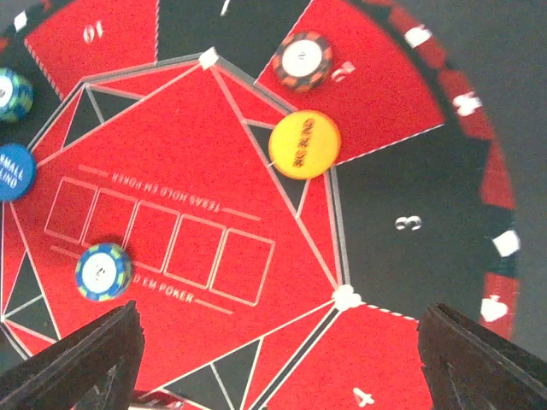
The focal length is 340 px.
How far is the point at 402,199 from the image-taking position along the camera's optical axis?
22.0 cm

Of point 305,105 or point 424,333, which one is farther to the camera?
point 305,105

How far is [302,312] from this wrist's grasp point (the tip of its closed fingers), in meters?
0.134

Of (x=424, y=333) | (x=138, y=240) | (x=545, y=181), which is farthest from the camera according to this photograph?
(x=138, y=240)

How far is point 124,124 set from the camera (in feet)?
0.875

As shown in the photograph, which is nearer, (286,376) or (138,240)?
(286,376)

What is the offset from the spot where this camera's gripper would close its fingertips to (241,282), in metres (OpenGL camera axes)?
(-0.023, -0.020, -0.137)

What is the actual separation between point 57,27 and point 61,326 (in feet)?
0.837

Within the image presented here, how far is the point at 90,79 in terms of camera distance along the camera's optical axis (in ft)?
0.915

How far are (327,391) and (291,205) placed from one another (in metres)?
0.123

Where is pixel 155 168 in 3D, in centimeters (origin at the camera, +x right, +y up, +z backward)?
(-8.8, 2.9, -25.6)

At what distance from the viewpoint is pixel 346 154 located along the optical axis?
0.231 metres

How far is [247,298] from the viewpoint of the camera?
0.230m

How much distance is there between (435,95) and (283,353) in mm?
202

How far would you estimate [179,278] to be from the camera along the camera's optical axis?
0.241 meters

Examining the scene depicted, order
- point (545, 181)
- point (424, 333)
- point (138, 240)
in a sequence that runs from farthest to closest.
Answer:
point (138, 240), point (545, 181), point (424, 333)

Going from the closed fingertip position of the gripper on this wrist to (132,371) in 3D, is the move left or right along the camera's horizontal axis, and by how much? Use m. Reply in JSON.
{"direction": "left", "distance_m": 0.040}

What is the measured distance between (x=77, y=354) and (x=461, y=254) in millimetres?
214

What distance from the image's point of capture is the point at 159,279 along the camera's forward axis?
0.244 metres

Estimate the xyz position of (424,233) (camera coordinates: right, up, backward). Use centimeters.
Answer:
(10.0, -1.8, -21.5)

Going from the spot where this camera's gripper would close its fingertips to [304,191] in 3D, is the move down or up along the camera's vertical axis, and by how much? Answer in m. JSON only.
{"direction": "up", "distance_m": 0.043}

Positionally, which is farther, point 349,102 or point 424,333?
point 349,102

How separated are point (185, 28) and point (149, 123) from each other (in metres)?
0.083

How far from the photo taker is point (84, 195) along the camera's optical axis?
0.870ft

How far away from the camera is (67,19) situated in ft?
0.958

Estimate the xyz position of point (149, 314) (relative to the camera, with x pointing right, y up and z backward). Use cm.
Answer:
(-8.8, -7.9, -24.2)

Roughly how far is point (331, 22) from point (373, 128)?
88 millimetres
